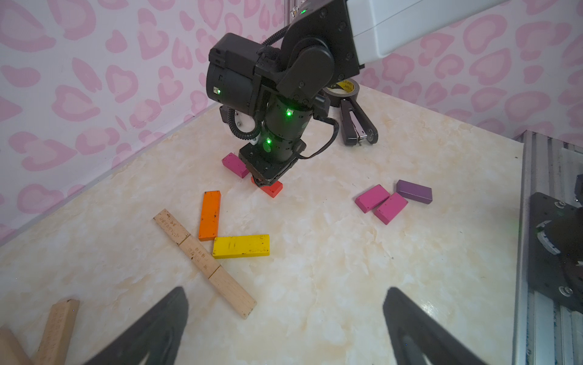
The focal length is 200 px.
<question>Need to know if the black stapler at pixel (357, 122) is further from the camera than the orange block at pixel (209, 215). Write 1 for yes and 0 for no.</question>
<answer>1</answer>
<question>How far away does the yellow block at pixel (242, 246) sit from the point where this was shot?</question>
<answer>approximately 33.1 cm</answer>
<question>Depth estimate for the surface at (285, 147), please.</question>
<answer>approximately 25.6 cm</answer>
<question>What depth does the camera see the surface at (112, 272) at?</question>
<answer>approximately 32.2 cm</answer>
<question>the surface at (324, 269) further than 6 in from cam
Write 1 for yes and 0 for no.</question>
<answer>1</answer>
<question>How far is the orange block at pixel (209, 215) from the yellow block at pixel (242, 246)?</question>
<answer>approximately 8.4 cm</answer>
